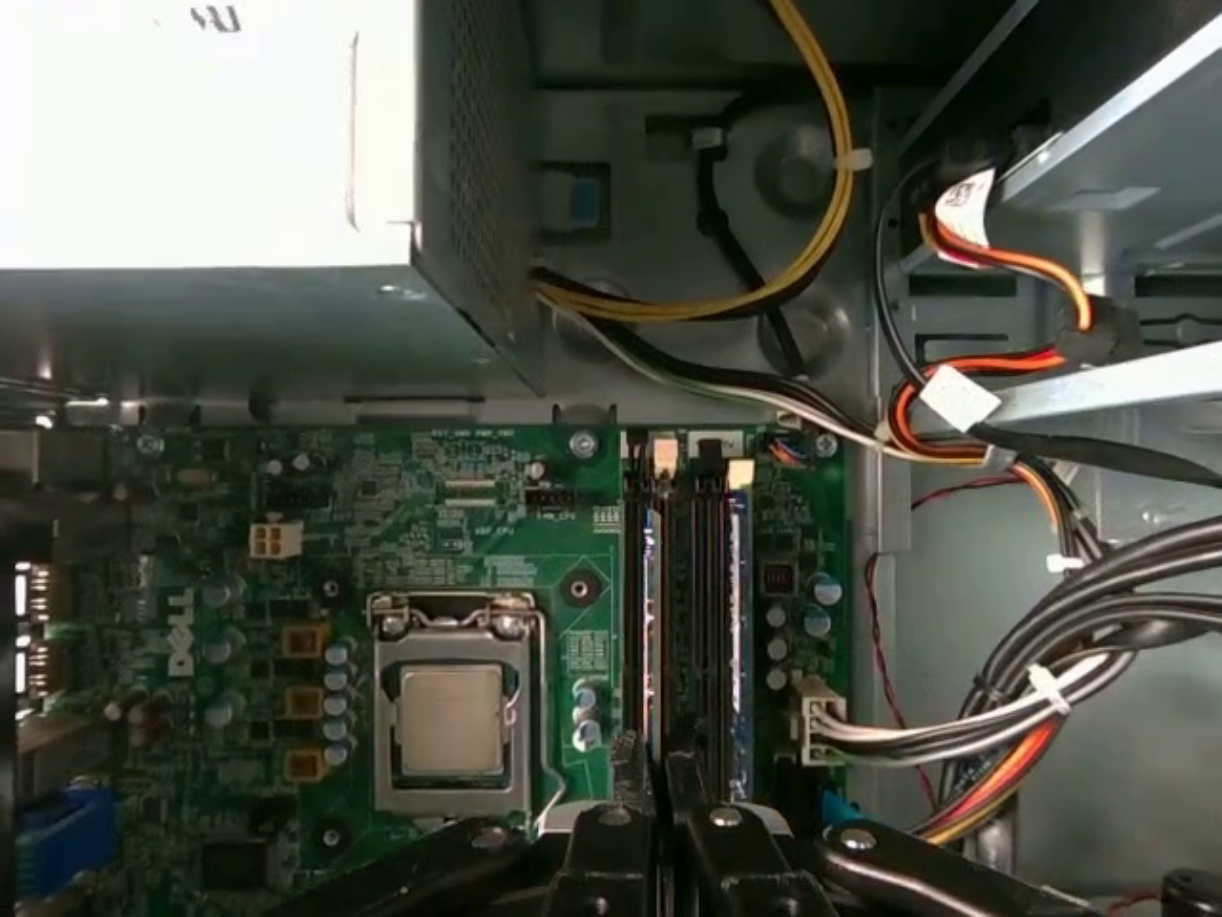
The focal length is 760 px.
Looking at the picture, what's the actual width of the square silver processor at (451, 705)? Answer: ~1.2 inches
In the actual world, the white label at (951, 396) is how far from the square silver processor at (451, 705)? Answer: ~6.2 inches
How far is the square silver processor at (451, 705) from where the picture was taken? Answer: ~8.7 inches
